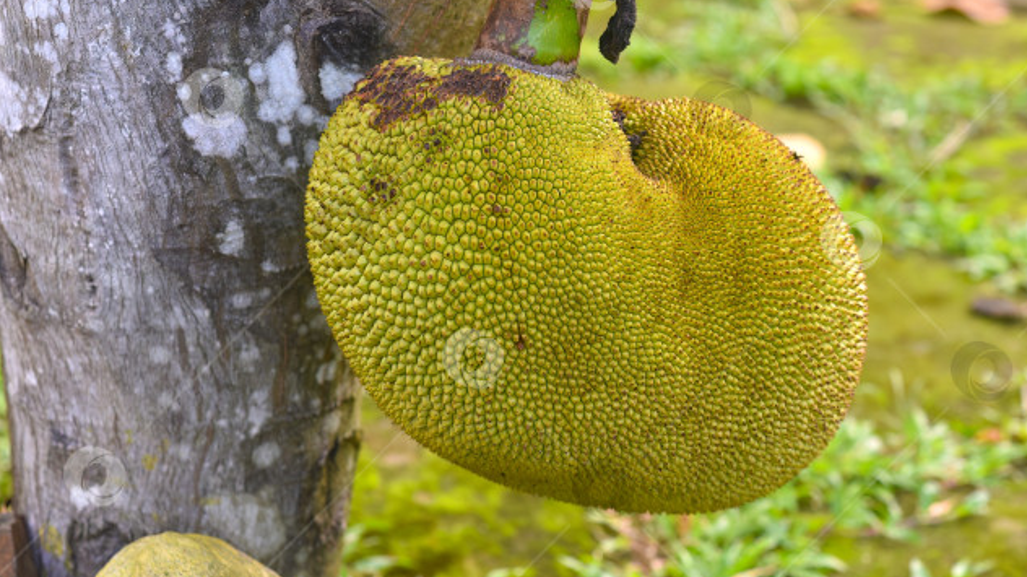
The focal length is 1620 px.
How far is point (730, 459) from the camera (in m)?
0.921
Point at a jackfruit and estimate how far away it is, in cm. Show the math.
Location: (584, 286)
Edges: (311, 174), (852, 394)
Size in the image = √((852 - 311)² + (394 - 174)²) = 584 px
Real size ≈ 32.0 cm
Distance = focal length × real size / size in the image = 1620 × 32.0 / 584 = 88.8 cm
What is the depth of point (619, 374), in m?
0.890
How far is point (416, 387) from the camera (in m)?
0.866
